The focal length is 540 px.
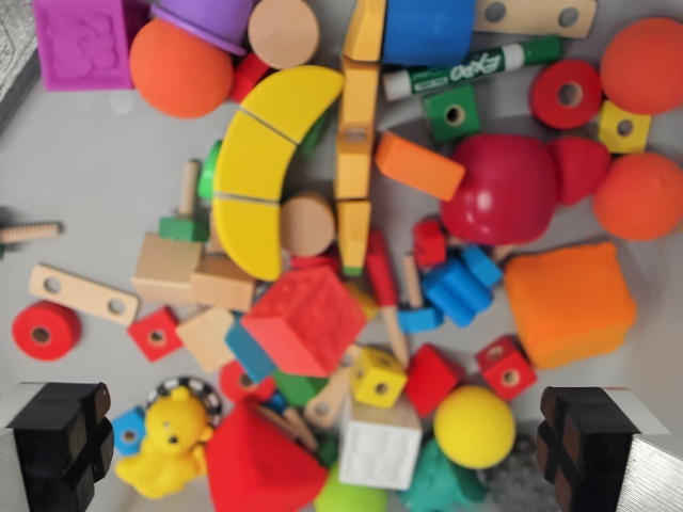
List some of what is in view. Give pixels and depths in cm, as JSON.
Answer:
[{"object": "white cube", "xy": [381, 446], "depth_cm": 41.5}, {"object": "purple block", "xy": [83, 41], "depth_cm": 33.1}, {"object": "red textured cube", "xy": [304, 318], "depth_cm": 35.6}, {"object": "green marker", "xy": [470, 67], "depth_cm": 36.4}, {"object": "yellow duck", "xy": [171, 443], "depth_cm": 44.1}, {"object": "dark red rounded toy", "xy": [512, 187], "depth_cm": 33.5}]

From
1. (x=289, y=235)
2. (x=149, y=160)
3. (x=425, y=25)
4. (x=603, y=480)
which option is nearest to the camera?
(x=603, y=480)

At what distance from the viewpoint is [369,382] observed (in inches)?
16.43

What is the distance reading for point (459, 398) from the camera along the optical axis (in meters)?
0.424

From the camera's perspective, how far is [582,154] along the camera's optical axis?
14.07 inches

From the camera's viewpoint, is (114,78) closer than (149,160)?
Yes

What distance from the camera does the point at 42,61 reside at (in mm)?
335

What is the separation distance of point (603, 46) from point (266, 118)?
9.46 inches

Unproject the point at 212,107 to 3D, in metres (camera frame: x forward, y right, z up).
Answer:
(0.338, -0.084, 0.094)

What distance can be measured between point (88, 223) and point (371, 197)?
0.710ft

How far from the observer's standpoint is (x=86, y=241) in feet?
1.369

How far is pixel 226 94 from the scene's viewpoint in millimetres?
342

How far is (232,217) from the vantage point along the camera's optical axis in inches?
13.17

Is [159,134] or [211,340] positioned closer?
[159,134]

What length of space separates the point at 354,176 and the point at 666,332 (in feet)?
0.864

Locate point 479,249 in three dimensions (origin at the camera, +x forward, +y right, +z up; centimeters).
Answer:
(41.3, 10.0, 0.7)

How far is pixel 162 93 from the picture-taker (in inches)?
12.64

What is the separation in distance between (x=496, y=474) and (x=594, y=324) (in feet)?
0.467
